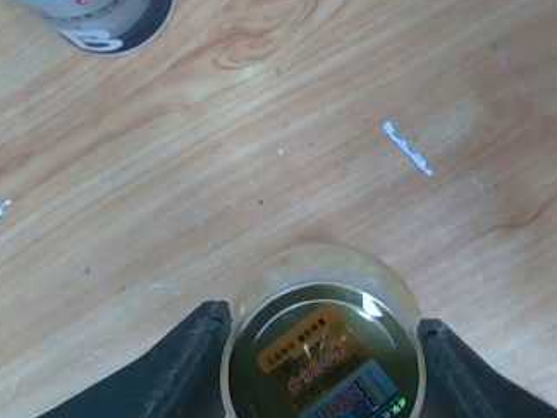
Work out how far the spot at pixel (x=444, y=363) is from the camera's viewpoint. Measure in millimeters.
111 millimetres
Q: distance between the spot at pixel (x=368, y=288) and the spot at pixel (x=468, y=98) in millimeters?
147 millimetres
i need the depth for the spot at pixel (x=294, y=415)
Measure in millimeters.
124 millimetres
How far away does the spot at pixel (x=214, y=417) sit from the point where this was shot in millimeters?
123 millimetres
